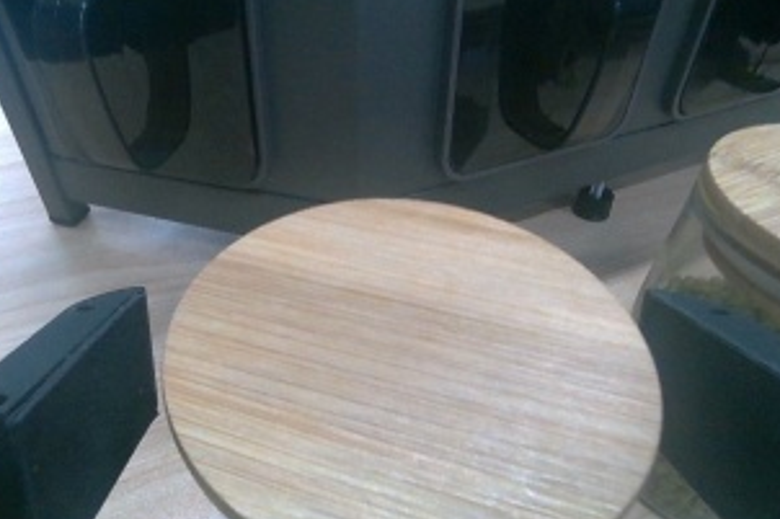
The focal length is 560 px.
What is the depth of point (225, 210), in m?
0.202
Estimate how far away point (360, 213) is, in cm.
10.1
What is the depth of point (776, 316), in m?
0.103
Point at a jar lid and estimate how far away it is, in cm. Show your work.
Pixel: (414, 386)
Opposite edges: (163, 377), (661, 405)
Apparent size = √((661 - 163)² + (405 - 377)²) = 499 px
True size ≈ 6.4 cm
Depth = focal length · true size / apparent size = 560 · 6.4 / 499 = 7.2 cm
